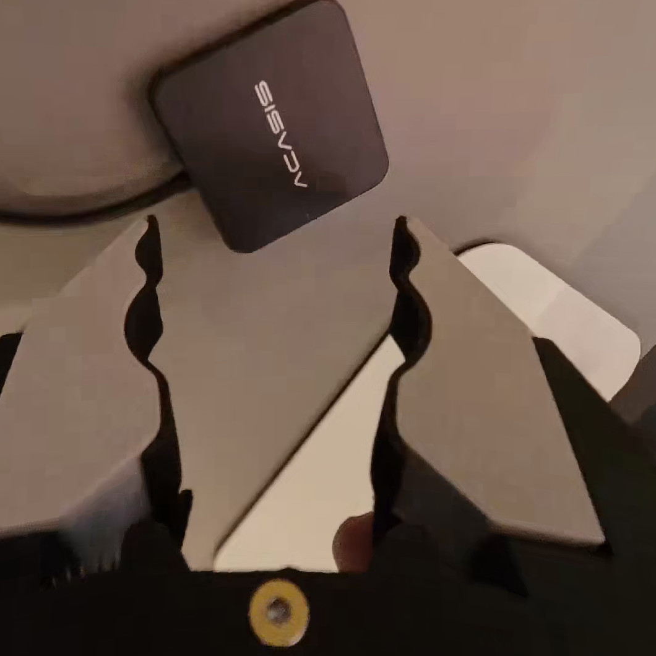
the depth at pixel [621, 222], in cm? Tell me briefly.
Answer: Pixel [621, 222] appears at a camera distance of 24.1 cm.
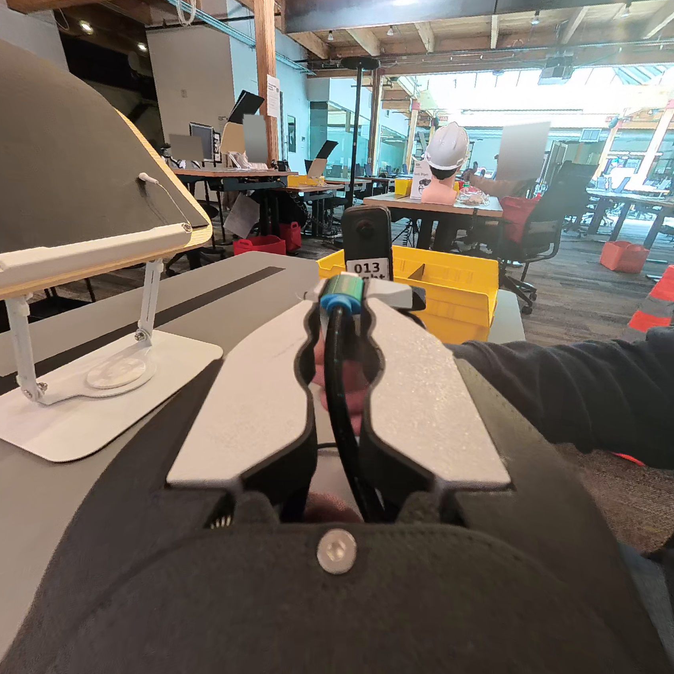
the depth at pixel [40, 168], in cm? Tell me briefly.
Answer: Pixel [40, 168] appears at a camera distance of 30.8 cm.
